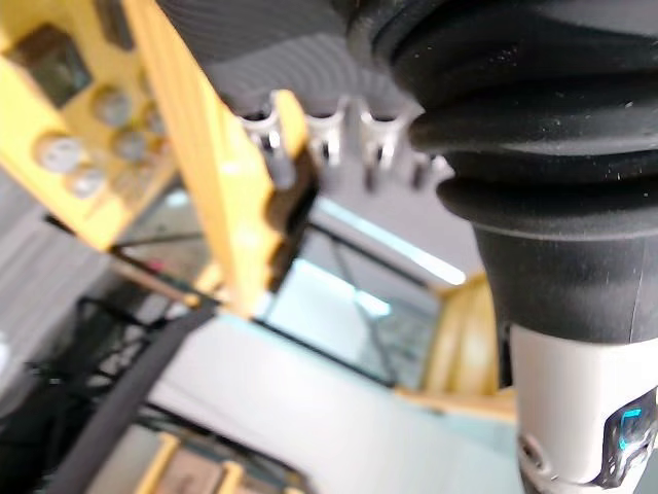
Estimate the distance from the camera to the spot at [282, 135]. Report lengths in centimeters.
Answer:
12.9
depth from camera for the spot at [268, 326]
Report lengths in centimeters.
Answer:
107.6
distance the spot at [268, 326] and the spot at [467, 144]
Report lengths in centimeters.
Answer:
108.8
Which is closer: the spot at [620, 420], the spot at [56, 268]?
Answer:
spot at [620, 420]
How much distance separates the camera from the spot at [444, 154] in centimeters?
Answer:
6.6
How far is the spot at [243, 22] from where the picture was taken in centimeters?
Answer:
7.0
How far apart are the spot at [620, 420] and the spot at [243, 22] in real space, point to point in centimeters?
Answer:
12.1
